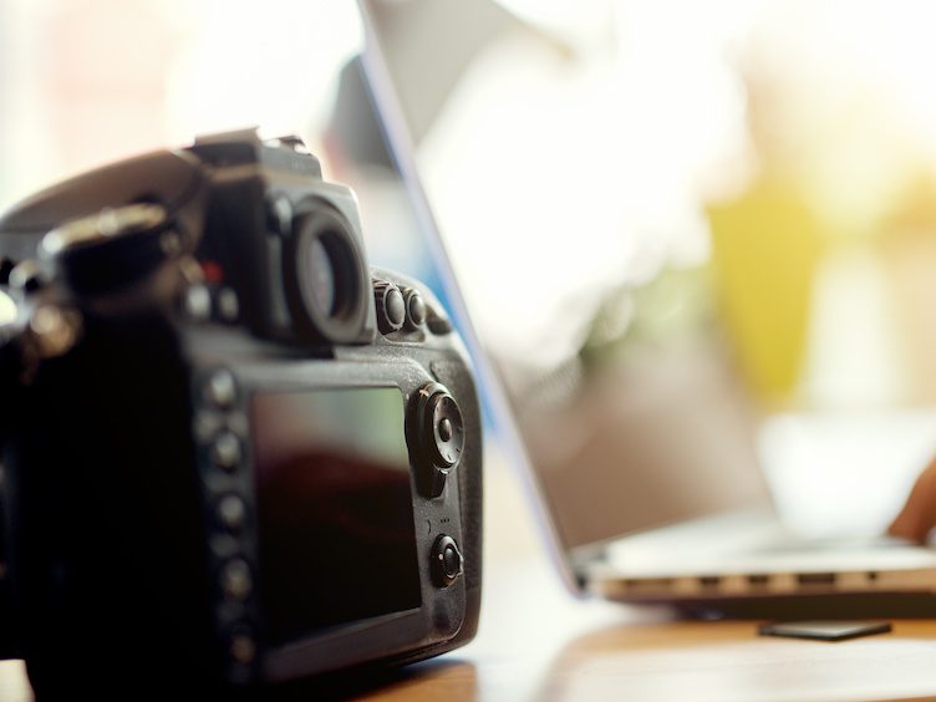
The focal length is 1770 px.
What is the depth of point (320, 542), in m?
0.369
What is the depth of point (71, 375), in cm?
35.0
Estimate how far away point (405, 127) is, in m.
0.550
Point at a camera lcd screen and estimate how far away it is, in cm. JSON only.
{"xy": [332, 509], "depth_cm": 37.3}
